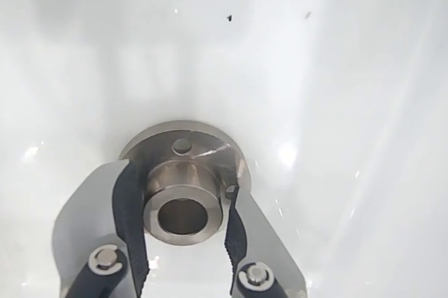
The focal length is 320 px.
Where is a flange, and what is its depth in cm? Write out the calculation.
Position in the image: (188, 164)
Endpoints: (169, 122), (210, 235)
Span in the image = √((210 - 169)² + (235 - 122)²) = 120 px
Physical span ≈ 4.9 cm
Depth = focal length × physical span / span in the image = 320 × 4.9 / 120 = 13.1 cm
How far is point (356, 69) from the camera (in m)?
0.111
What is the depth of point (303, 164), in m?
0.135
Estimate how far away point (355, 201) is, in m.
0.148
